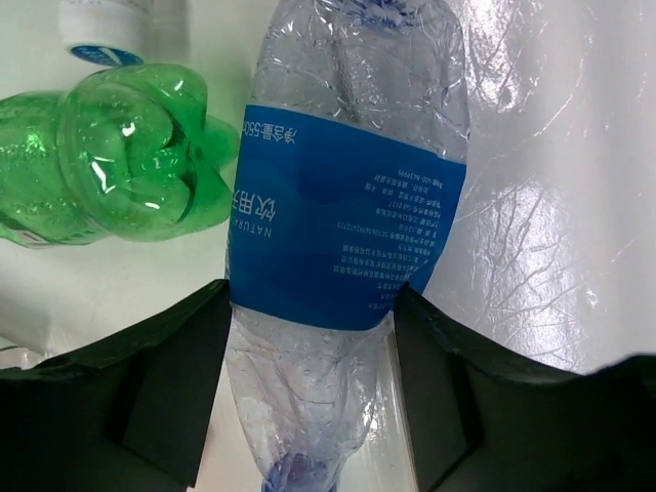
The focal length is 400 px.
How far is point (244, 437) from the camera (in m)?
0.198
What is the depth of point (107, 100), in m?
0.120
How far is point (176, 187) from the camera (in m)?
0.130
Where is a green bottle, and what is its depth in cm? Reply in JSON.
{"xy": [119, 156], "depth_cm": 12.3}
